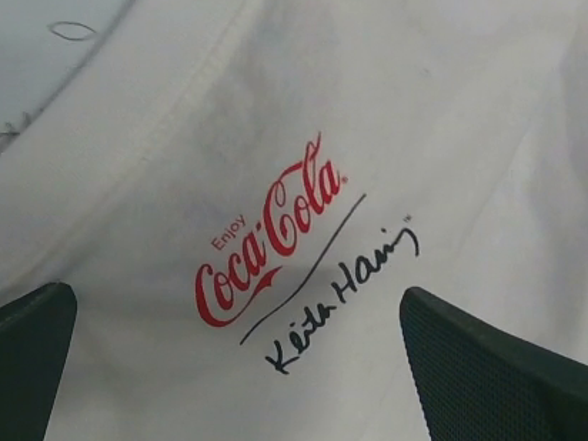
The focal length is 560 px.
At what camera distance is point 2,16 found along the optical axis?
0.129 metres

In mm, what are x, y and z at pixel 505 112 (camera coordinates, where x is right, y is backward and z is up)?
(82, -228, 42)

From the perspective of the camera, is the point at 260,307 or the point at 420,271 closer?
the point at 260,307

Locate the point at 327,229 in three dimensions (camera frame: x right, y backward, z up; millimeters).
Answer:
(11, -191, -3)

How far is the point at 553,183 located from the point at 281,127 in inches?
5.35

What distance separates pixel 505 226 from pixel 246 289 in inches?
4.71

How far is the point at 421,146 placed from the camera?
207 mm

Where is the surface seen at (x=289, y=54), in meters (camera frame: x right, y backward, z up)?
(-0.002, -0.172, 0.050)

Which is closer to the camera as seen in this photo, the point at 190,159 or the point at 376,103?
the point at 190,159

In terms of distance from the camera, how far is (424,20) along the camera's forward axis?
0.197 metres

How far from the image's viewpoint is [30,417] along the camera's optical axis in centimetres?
11.7

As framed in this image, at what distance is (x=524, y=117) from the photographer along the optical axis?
234 millimetres

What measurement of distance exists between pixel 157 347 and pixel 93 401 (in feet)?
0.080

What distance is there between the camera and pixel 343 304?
7.88 inches

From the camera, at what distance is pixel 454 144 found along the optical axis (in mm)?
216

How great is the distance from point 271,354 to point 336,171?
0.065 m

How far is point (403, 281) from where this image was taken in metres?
0.213

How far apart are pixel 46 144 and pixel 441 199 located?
5.61 inches

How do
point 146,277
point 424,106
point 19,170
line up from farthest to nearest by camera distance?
point 424,106 > point 146,277 > point 19,170

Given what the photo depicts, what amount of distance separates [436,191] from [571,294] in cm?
9.9

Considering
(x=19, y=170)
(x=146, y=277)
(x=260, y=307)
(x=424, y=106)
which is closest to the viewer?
(x=19, y=170)

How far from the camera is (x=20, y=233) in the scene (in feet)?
0.457
